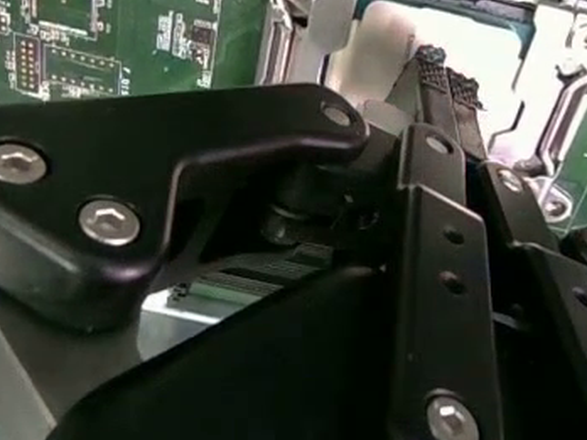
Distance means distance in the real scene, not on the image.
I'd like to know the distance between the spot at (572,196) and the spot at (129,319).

0.142 meters

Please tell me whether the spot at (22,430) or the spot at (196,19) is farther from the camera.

the spot at (196,19)

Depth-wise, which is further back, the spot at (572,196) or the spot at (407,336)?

the spot at (572,196)

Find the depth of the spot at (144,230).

0.075 meters

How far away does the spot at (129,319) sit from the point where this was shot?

0.078 meters

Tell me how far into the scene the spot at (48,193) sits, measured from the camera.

0.075 meters

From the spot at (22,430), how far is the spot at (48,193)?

0.024 meters

